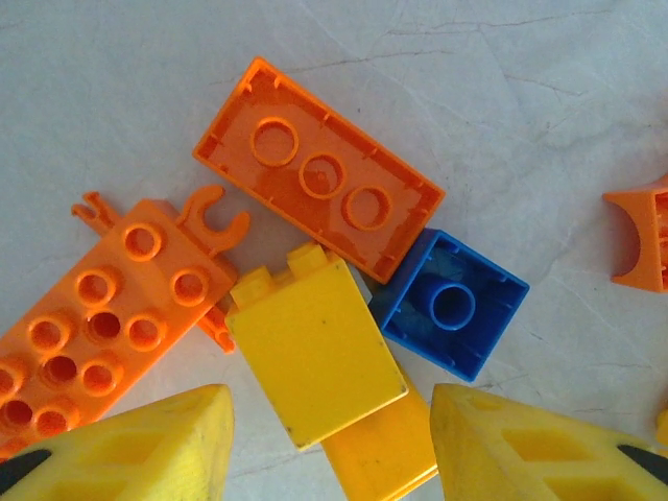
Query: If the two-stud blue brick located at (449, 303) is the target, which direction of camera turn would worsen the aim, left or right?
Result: left
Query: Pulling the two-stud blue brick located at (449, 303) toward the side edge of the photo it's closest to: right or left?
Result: right
